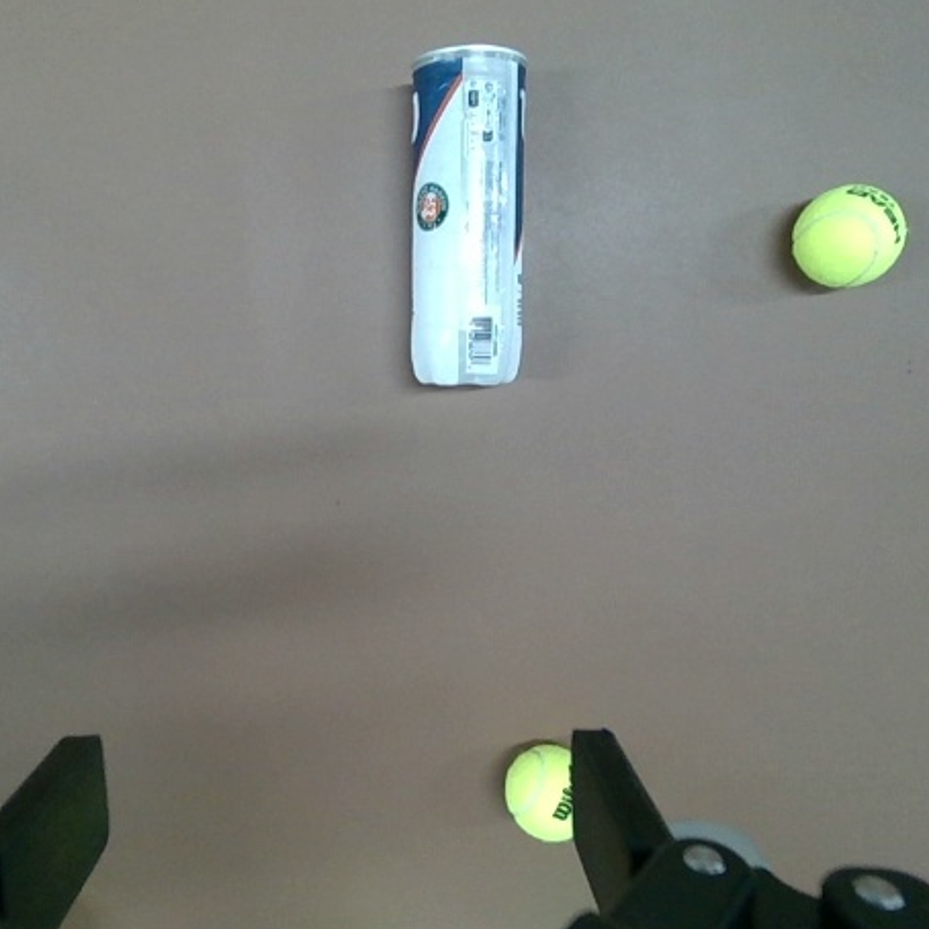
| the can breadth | 71mm. |
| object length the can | 211mm. |
